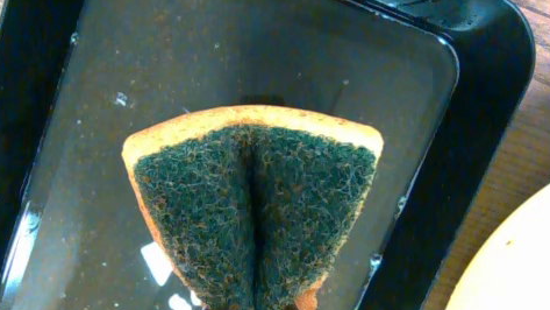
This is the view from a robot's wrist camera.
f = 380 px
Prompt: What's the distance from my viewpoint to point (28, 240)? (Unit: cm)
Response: 17.5 centimetres

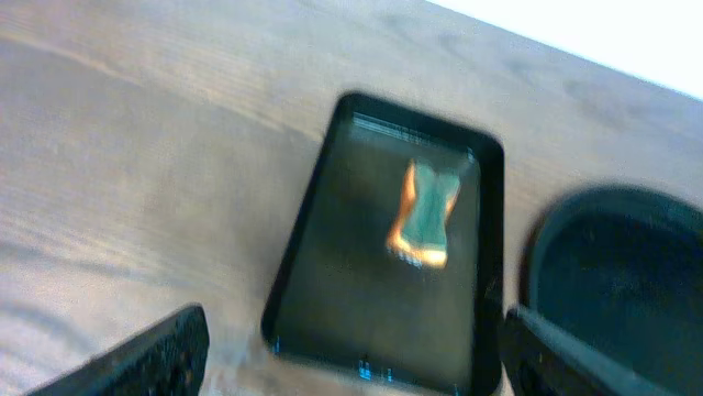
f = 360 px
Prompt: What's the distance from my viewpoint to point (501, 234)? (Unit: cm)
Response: 33.5 centimetres

